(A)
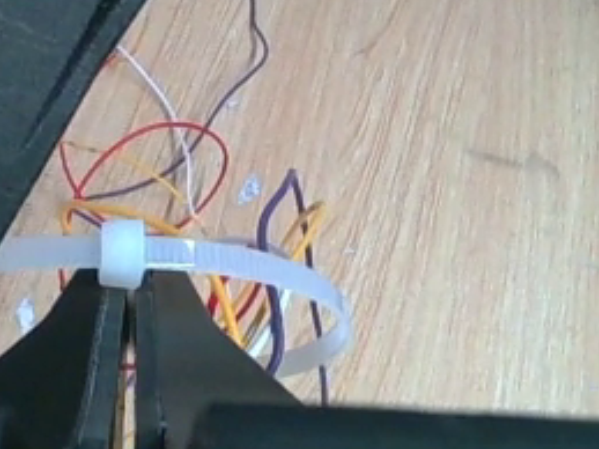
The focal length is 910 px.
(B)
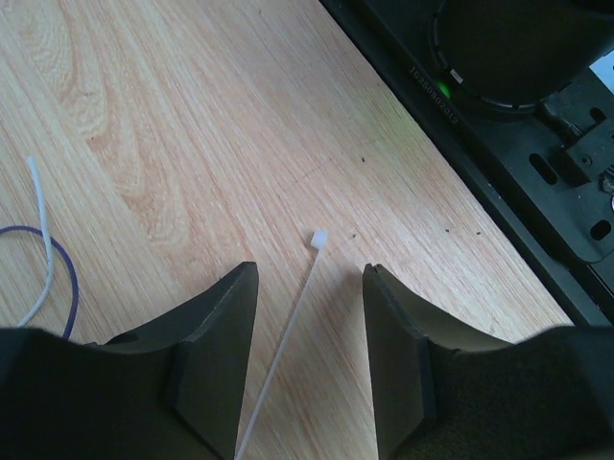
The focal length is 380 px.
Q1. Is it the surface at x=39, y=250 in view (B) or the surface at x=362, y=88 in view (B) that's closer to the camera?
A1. The surface at x=39, y=250 in view (B)

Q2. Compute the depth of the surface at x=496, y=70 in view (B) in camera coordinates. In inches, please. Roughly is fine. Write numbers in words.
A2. Six inches

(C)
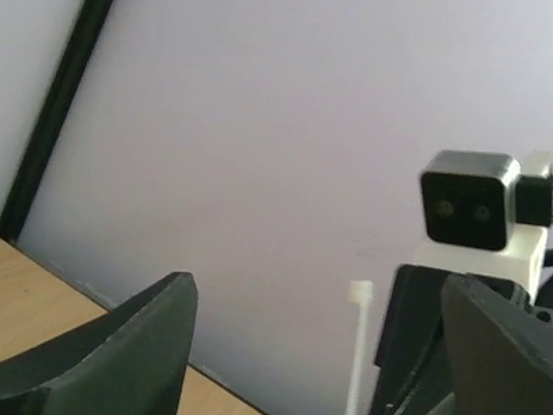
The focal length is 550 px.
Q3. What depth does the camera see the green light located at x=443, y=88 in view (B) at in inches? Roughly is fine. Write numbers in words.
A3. Six inches

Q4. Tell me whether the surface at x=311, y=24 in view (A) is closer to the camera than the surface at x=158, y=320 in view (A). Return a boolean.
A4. False

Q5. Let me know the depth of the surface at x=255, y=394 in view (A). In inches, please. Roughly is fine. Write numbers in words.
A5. Three inches

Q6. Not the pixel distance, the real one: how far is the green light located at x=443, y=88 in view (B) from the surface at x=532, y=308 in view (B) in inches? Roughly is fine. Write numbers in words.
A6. Four inches

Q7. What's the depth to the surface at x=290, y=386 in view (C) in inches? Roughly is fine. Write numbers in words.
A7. Thirty-two inches

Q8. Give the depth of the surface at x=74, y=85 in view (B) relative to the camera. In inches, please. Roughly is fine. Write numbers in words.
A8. Six inches

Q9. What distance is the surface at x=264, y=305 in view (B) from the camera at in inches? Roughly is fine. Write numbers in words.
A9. Six inches

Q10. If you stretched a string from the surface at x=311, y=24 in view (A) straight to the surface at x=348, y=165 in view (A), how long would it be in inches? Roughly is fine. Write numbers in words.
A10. Three inches

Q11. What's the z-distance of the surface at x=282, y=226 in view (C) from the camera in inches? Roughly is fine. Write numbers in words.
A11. Thirty-one inches

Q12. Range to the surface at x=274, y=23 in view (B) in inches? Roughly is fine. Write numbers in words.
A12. Seven inches

